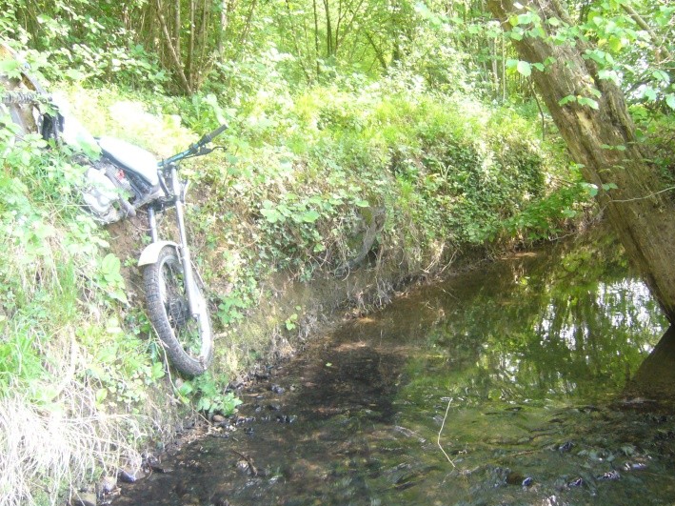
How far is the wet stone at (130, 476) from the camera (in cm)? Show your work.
Edges: (118, 475), (144, 476)
Actual span ≈ 16.6 cm
Span in the image = √((144 - 118)² + (476 - 475)²) = 26 px
Focal length ≈ 580 px
Distance = focal length × actual span / span in the image = 580 × 16.6 / 26 = 370.3 cm
